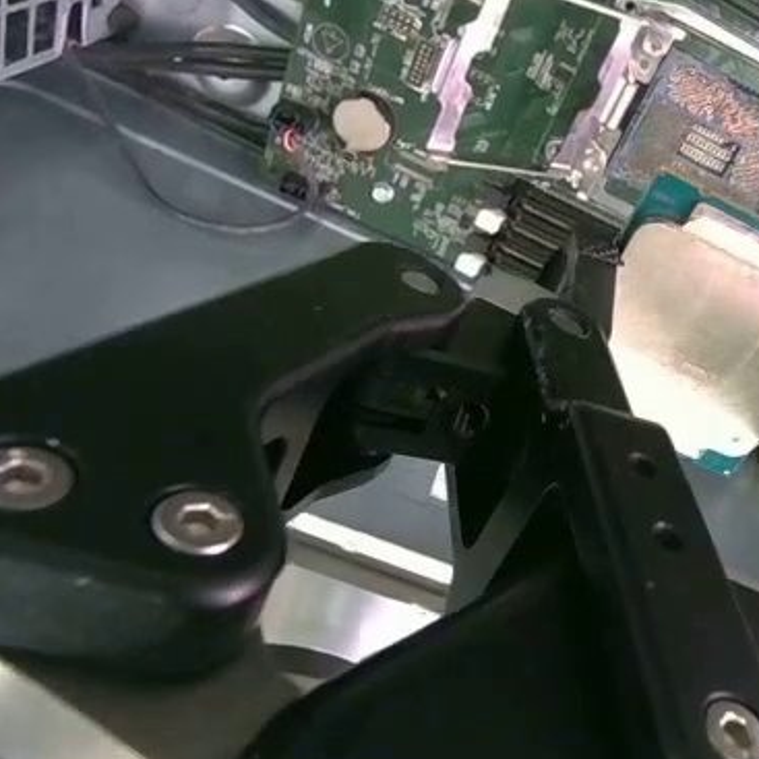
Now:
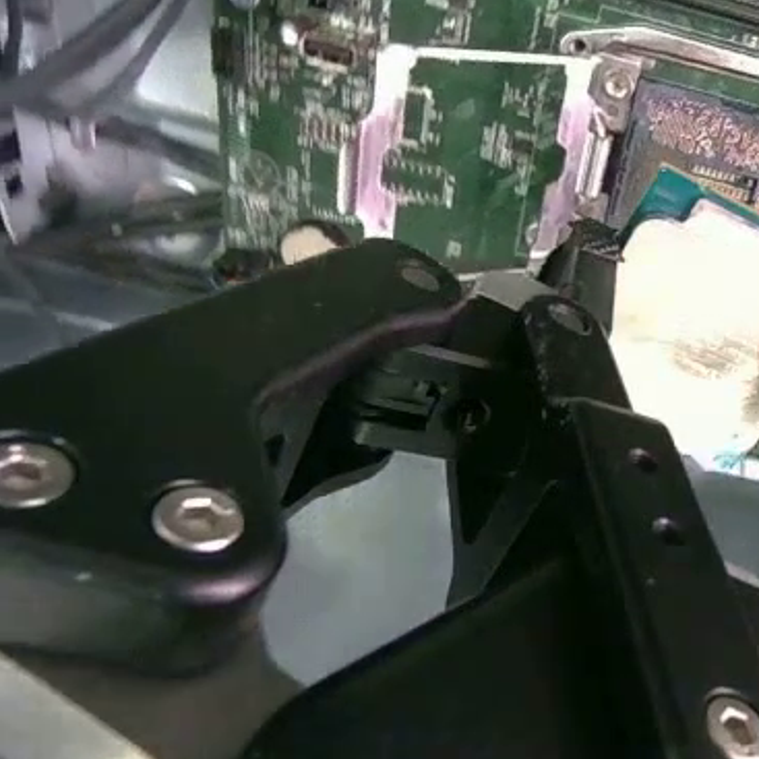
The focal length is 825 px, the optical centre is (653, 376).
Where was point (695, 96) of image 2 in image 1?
[710, 69]
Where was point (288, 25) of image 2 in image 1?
out of view
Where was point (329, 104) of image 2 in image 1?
[411, 0]
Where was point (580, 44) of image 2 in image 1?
[630, 5]
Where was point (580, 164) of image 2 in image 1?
[608, 100]
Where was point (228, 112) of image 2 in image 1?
out of view
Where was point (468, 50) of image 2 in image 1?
out of view
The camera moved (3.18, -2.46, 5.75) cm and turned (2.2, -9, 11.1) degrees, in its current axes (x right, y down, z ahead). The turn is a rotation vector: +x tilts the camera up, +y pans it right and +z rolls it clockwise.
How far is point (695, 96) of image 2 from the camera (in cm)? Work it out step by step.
Same point in image 1: (710, 69)
Lens distortion: small
Without the rotation = (710, 69) rotated by (-2.2, 9, -11.1) degrees = (782, 82)
Disparity in x = 782 - 695 = 87 px
Pixels from centre = 782 - 653 = 129 px
Depth = (focal length * move right - pixels from centre * move ahead) / disparity = (825 * 3.18 - 129 * 5.75) / 87 = (2623.5 - 741.75) / 87 = 1881.75 / 87 = 21.6 cm
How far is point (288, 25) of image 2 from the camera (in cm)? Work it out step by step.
Same point in image 1: out of view, so can't triangulate
Estimated depth ≈ 20.6 cm
